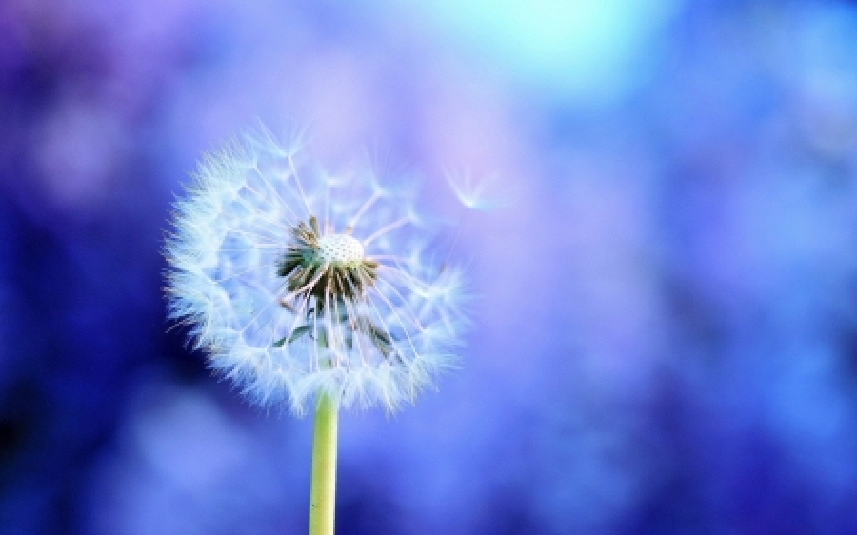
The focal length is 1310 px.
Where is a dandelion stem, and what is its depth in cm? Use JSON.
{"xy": [324, 467], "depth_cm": 18.8}
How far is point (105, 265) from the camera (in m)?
0.23
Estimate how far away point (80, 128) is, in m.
0.23
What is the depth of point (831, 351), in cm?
24.7
